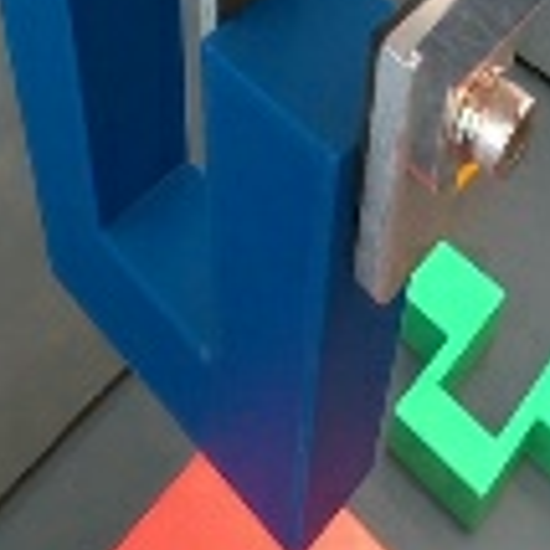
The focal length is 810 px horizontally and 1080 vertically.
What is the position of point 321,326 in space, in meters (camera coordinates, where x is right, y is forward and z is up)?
(0.009, 0.152, -0.007)

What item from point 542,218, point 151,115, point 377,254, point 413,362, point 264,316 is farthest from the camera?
point 542,218

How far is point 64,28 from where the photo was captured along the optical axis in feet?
0.582

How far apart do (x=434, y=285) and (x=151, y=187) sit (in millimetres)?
311

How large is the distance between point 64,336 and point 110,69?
0.300 metres

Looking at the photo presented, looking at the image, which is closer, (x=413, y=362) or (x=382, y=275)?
(x=382, y=275)

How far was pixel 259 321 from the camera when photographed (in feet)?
0.547

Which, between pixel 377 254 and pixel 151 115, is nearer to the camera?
pixel 377 254

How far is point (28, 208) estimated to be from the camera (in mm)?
458

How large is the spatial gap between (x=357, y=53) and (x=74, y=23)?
0.219ft

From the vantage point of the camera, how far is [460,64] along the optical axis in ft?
0.383

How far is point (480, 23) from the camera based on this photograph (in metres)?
0.119

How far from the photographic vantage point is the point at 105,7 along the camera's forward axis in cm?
18.0

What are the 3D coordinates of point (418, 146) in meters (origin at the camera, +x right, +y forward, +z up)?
(0.022, 0.123, 0.015)

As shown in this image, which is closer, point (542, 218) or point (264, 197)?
point (264, 197)

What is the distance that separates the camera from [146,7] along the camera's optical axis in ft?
0.622

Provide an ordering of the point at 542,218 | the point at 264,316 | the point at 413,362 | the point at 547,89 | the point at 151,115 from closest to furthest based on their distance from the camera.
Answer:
1. the point at 264,316
2. the point at 151,115
3. the point at 413,362
4. the point at 542,218
5. the point at 547,89

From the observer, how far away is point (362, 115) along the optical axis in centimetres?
13.3

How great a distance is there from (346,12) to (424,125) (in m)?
0.036

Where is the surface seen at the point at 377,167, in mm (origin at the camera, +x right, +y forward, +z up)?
(16, 128, 13)

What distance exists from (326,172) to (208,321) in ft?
0.244

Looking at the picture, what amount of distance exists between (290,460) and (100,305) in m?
0.075

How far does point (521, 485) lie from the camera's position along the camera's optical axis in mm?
462
